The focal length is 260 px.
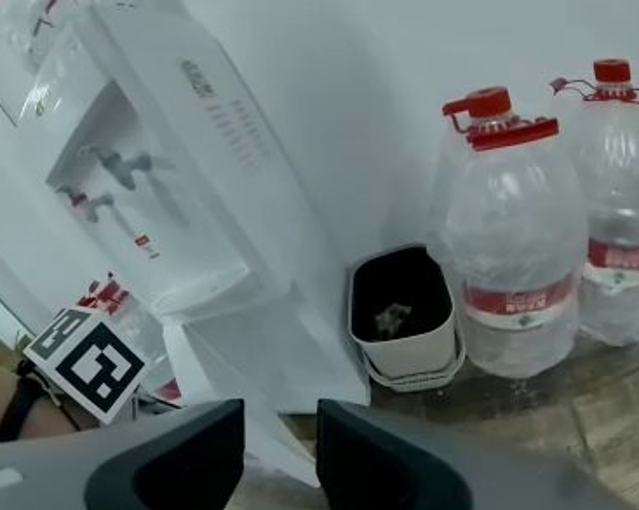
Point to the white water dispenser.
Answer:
(138, 131)

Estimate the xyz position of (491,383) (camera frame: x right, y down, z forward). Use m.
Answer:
(0.372, 0.265, 0.479)

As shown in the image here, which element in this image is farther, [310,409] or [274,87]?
[310,409]

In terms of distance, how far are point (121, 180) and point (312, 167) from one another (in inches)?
14.43

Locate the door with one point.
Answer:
(253,355)

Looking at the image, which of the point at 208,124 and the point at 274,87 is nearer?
the point at 208,124

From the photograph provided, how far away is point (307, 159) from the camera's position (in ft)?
1.73

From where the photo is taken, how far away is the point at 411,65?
0.41m

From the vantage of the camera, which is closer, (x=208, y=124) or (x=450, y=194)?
(x=208, y=124)

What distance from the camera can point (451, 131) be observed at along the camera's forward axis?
0.41m

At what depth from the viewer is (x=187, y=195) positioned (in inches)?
12.45

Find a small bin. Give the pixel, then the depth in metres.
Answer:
(406, 312), 0.538 metres

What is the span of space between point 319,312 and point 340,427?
1.166 ft

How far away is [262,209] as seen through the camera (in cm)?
36.9

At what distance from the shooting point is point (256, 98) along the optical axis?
46.6cm

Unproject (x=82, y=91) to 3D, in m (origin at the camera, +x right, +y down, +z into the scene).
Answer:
(-0.265, -0.197, 0.207)

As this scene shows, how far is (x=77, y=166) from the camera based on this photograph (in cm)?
28.6

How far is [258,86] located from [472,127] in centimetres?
37.9

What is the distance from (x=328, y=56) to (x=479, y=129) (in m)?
0.28

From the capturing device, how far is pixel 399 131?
48.2 centimetres
